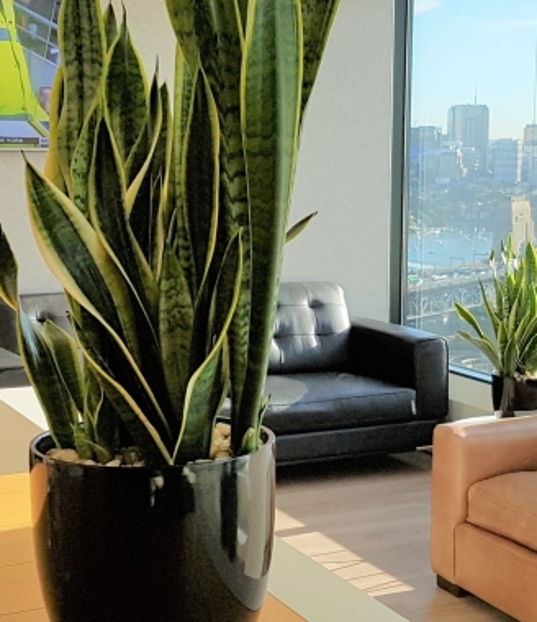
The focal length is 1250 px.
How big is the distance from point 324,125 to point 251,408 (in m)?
5.38

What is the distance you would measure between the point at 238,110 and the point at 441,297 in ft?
17.7

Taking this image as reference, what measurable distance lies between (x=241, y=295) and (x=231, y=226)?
2.2 inches

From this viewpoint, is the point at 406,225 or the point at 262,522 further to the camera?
the point at 406,225

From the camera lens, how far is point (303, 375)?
5.75 meters

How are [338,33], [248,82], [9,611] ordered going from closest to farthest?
1. [248,82]
2. [9,611]
3. [338,33]

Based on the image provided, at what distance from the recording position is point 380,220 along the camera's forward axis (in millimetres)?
6507

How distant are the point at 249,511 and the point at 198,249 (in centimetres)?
22

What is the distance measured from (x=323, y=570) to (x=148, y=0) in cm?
489

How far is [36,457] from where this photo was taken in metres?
1.04

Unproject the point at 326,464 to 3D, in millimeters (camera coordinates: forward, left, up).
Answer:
(5723, -264, -690)

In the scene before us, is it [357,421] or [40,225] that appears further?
[357,421]

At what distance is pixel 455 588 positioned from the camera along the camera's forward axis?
393cm

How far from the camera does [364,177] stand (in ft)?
21.1

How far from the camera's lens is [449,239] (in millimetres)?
6219

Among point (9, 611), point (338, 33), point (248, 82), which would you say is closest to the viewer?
point (248, 82)

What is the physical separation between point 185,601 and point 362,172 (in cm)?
555

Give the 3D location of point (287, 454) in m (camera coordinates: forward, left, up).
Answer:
(5.24, -0.08, -0.59)

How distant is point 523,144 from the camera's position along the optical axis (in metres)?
5.61

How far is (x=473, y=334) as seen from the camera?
6065 mm

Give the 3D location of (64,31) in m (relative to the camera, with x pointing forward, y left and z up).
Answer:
(1.17, 0.19, 0.26)

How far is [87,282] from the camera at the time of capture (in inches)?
40.4

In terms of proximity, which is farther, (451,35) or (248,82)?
(451,35)
